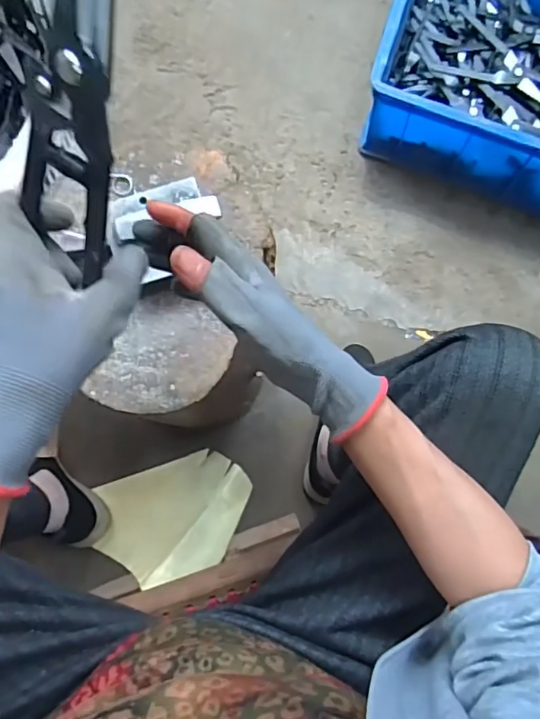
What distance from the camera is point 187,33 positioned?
95.7 centimetres

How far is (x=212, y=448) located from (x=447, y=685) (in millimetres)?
572

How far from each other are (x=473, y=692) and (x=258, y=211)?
45.7cm

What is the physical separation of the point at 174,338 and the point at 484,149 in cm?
58.4

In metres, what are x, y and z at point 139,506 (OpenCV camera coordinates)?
(-0.191, 0.225, 0.786)

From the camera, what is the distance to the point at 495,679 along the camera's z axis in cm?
25.8

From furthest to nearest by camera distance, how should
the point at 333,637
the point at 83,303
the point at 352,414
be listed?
1. the point at 333,637
2. the point at 352,414
3. the point at 83,303

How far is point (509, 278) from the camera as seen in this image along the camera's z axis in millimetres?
835

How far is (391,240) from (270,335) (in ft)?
2.00

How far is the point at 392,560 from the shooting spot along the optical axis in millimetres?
388

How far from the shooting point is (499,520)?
1.033 ft

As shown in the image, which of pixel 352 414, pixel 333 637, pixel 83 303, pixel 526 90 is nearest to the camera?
pixel 83 303

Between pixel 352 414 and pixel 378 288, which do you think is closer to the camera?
pixel 352 414

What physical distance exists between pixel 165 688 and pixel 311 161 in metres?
0.81

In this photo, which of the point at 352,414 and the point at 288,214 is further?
the point at 288,214

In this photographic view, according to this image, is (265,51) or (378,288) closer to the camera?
(378,288)

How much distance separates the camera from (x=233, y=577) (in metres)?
0.54

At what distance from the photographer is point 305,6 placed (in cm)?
96.4

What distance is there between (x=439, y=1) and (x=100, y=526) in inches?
38.48

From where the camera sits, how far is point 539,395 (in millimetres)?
334

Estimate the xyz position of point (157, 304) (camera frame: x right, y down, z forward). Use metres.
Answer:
(-0.105, -0.049, 0.529)

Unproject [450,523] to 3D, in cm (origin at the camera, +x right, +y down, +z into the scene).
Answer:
(11.7, 10.7, 31.1)

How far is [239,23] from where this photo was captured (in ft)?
3.17
